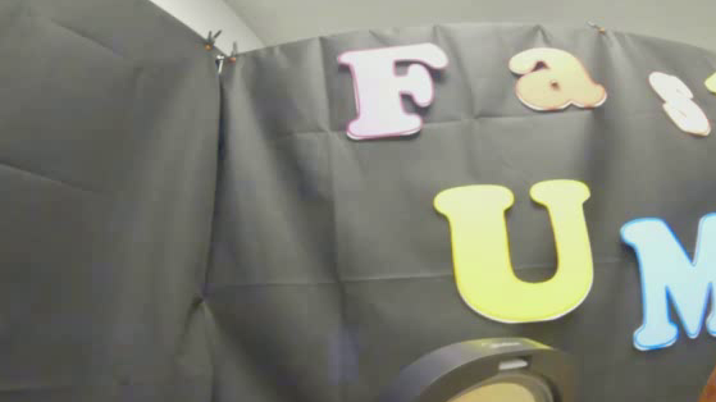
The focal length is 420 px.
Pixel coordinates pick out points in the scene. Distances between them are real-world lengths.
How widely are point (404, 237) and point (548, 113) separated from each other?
585 mm

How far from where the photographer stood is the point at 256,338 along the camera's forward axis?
878 millimetres

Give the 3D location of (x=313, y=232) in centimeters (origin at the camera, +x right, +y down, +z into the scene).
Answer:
(-11.0, 8.8, 100.2)

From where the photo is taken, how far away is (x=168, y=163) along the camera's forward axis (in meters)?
0.94

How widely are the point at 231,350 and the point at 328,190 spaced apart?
51.5 centimetres

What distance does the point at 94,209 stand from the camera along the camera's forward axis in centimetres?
68.6

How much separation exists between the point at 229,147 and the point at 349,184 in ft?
1.27

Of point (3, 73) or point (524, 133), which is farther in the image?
point (524, 133)

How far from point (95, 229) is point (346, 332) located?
0.59m

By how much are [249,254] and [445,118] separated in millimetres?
664

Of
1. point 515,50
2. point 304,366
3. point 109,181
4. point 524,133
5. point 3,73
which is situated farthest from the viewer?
point 515,50

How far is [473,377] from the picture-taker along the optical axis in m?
0.31

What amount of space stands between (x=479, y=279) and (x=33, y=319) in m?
0.88

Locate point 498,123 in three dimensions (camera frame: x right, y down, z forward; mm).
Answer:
(384, -247, 1049)

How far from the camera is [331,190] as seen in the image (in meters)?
1.05

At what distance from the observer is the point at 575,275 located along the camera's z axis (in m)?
0.81

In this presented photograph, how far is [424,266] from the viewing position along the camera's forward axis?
0.90 metres

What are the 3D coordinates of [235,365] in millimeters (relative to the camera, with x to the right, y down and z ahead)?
(-282, 437, 852)

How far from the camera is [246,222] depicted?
1021 mm

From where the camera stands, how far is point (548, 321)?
784 millimetres

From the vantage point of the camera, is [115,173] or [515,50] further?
[515,50]

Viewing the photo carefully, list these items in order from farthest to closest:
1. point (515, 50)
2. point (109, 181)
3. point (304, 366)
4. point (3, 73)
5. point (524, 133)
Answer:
point (515, 50) > point (524, 133) > point (304, 366) > point (109, 181) > point (3, 73)

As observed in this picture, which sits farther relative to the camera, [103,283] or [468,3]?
[468,3]
